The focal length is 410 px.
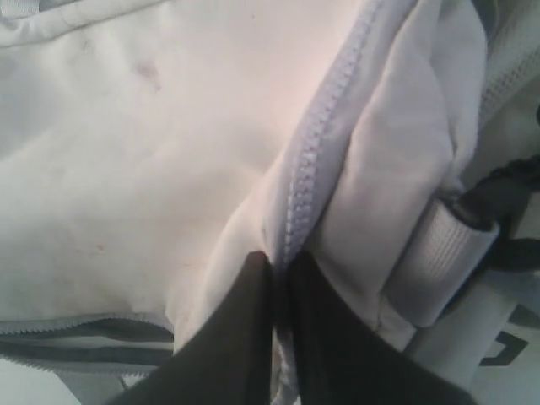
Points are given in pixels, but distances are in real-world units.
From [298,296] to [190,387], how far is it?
37 millimetres

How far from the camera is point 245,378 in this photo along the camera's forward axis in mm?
64

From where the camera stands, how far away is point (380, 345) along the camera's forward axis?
71 mm

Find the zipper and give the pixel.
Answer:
[316, 143]

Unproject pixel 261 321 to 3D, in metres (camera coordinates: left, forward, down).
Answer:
(0.001, 0.086, 0.028)

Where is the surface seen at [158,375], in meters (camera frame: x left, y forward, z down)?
(0.017, 0.064, 0.029)

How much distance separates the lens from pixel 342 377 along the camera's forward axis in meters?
0.06

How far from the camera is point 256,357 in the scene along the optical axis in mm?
70

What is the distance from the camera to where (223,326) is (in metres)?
0.08

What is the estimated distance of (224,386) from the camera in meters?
0.06

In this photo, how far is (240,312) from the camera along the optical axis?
8.6cm

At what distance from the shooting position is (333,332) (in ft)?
0.25
